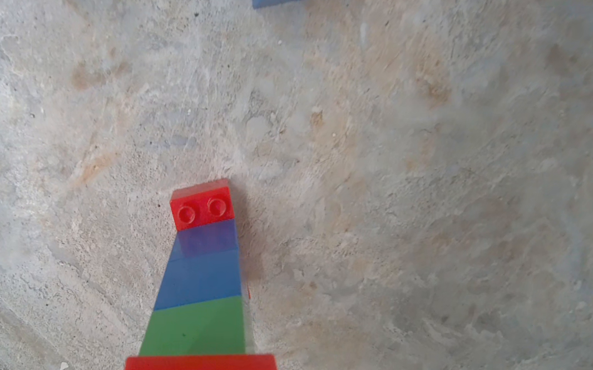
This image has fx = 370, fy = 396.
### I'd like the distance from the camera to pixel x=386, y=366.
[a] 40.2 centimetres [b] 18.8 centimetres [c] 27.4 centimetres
c

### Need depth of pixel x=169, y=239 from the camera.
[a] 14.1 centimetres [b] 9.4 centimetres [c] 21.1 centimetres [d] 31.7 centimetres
c

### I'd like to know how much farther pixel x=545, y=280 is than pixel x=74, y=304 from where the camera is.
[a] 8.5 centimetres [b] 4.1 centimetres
a

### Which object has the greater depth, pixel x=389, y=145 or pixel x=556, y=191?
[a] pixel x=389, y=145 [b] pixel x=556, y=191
b

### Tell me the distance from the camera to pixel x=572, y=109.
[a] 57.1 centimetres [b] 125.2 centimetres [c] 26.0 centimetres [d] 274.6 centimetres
c

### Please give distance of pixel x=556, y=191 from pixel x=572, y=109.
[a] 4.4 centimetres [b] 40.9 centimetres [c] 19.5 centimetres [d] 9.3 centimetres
a

